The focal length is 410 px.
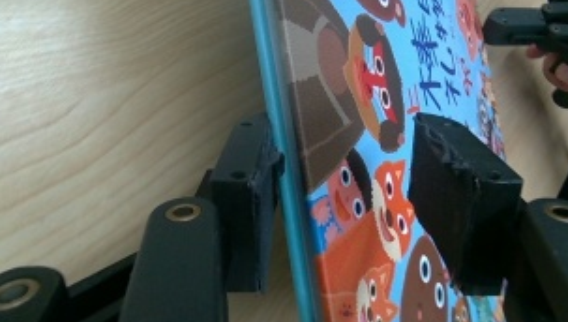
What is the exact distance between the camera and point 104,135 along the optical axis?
153 millimetres

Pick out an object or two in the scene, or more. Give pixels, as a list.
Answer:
- animal-cover book (377, 94)

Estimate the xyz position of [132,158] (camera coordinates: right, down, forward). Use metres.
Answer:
(-0.057, -0.001, 0.158)

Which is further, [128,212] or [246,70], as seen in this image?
[246,70]

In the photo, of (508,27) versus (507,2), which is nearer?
(508,27)

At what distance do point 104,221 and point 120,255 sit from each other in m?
0.014

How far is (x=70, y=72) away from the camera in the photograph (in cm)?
14.7

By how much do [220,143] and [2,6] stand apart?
0.295 feet

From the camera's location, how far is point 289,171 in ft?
0.330

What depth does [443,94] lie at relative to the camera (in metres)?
0.219

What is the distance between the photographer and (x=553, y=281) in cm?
5.8

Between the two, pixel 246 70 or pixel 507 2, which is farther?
pixel 507 2

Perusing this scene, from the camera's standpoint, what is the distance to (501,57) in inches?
13.61

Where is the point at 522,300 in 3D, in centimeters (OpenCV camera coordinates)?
(4.3, 2.5, 7.1)

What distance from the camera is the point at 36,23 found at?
0.142 m

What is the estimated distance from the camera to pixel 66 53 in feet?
0.483

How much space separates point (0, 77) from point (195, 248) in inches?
4.44
